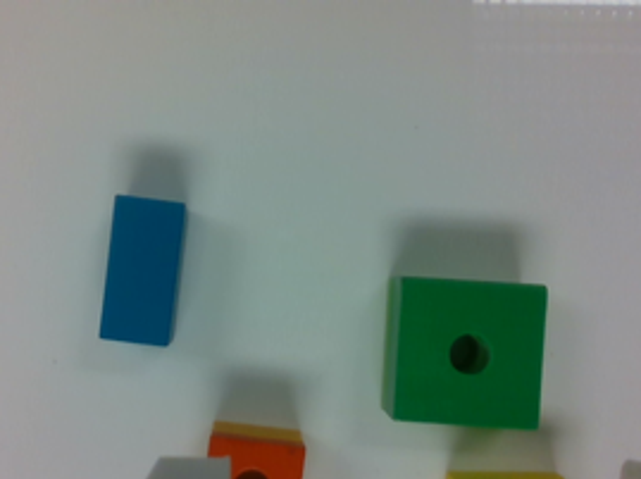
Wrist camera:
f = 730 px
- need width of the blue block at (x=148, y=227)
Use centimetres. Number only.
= 2.9
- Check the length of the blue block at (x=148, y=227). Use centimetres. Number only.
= 5.8
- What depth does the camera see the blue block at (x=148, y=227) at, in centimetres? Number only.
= 29.5
